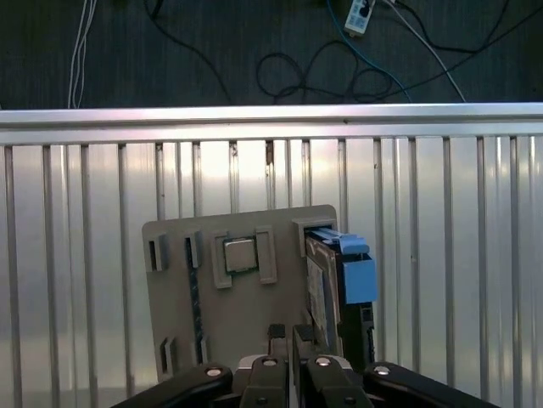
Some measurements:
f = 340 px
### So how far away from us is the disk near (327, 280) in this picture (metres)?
Estimated at 0.240 metres.

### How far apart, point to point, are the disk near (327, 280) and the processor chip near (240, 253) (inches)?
I'd say 5.1 inches.

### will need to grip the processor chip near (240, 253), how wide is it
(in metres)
Approximately 0.032 metres.

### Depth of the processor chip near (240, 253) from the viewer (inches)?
I'd estimate 13.8 inches.

